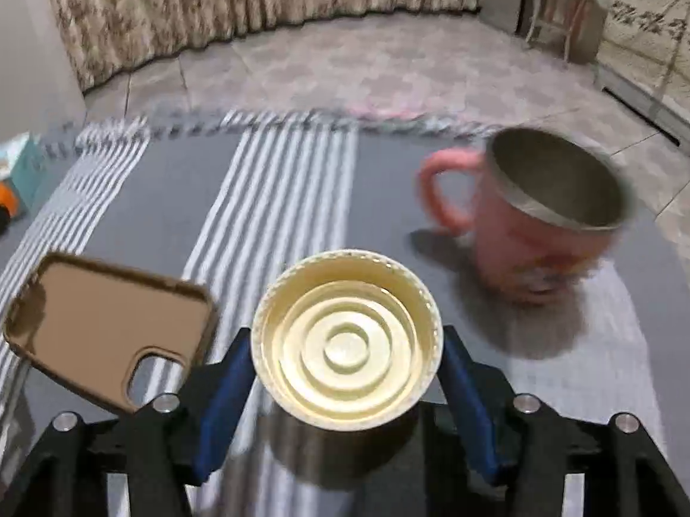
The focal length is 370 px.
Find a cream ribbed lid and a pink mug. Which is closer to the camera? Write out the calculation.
Cream ribbed lid: at (347, 369), depth ≈ 10.5 cm
Pink mug: at (540, 233), depth ≈ 13.2 cm
Compare the depths: 10.5 < 13.2
Answer: cream ribbed lid
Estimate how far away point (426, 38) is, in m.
1.841
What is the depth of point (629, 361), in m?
0.147
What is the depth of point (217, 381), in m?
0.083
